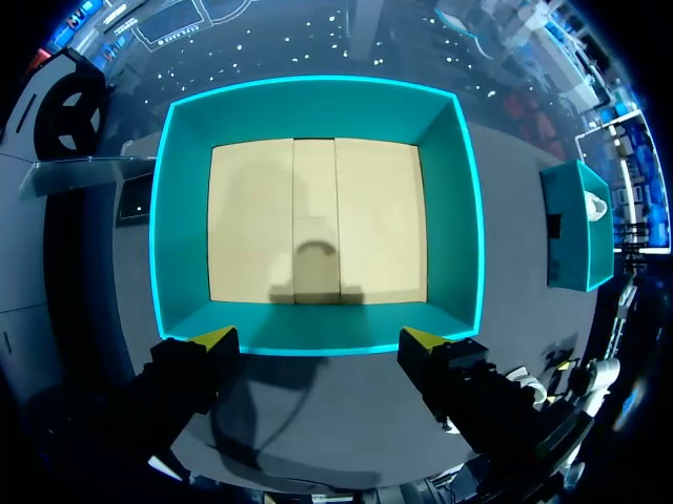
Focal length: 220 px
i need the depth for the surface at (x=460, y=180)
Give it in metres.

0.229 m.

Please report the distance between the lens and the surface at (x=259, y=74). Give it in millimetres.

325 mm.

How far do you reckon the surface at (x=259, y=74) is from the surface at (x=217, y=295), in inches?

16.9 in.

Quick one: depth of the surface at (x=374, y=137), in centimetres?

31.9 cm.

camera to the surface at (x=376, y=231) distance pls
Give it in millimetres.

332 mm.

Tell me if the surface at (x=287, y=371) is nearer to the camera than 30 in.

Yes.

